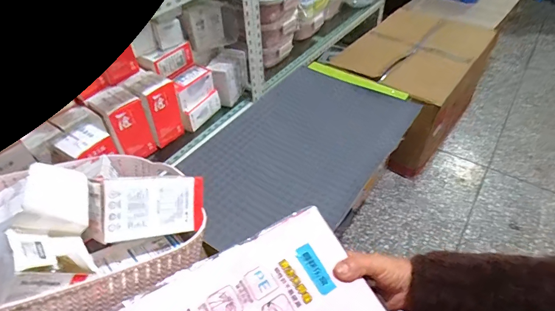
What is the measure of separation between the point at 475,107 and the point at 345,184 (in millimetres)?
918

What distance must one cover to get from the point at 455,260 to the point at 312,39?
1.02 metres

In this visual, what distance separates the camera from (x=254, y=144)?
124.5cm

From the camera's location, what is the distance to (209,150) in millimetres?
1211

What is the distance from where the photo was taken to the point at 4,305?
330 mm

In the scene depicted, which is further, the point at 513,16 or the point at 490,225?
the point at 513,16

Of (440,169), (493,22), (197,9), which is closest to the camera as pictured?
(197,9)

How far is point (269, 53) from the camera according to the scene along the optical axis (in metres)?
1.09

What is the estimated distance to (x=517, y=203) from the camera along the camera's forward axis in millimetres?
1293

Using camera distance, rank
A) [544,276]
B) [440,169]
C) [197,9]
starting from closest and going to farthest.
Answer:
[544,276] → [197,9] → [440,169]

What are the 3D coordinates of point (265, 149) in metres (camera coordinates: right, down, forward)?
(-0.044, -0.020, 1.252)

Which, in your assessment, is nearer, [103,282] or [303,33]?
[103,282]

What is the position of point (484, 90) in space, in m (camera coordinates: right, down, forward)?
(1.069, -0.335, 1.839)

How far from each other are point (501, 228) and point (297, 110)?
0.82m

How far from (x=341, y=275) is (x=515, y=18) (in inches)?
95.24

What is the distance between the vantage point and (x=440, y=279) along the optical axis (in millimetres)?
393

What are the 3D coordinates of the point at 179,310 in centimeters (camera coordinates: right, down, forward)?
(-8.7, 13.9, 31.8)

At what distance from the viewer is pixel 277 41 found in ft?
3.54

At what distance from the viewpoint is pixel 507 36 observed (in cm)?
203.4

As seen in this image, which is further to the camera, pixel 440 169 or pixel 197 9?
pixel 440 169

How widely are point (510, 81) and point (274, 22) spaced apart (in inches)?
58.93

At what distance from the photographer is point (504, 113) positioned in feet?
5.46

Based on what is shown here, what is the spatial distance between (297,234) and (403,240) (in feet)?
3.09
